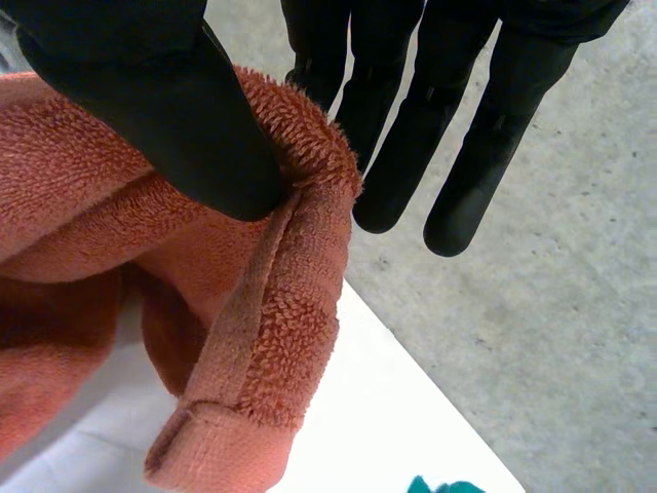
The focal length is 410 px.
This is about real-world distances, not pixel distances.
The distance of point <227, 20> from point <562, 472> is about 996 millimetres.
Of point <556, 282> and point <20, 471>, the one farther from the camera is point <556, 282>.
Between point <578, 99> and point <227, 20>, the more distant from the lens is point <227, 20>.
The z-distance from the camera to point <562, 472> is 615 millimetres.
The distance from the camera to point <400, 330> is 705 millimetres.
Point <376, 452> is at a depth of 441 millimetres.
